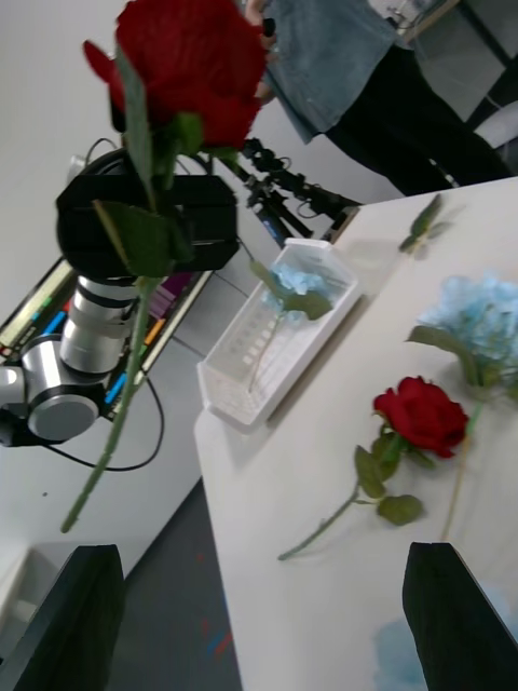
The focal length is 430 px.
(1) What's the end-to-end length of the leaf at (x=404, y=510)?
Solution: 45 mm
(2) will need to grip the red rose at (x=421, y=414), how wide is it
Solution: 75 mm
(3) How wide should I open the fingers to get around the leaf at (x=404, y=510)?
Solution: 30 mm
